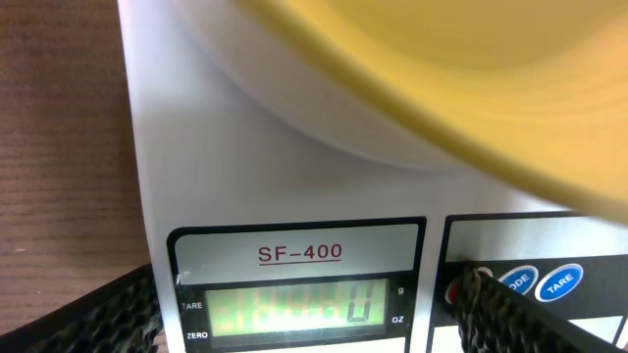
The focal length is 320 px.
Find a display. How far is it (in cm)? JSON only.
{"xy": [335, 304], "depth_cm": 9.1}
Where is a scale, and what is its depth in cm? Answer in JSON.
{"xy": [301, 234], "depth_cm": 8.3}
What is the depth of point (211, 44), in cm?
6.9
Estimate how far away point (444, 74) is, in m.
0.08
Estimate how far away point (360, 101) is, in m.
0.07
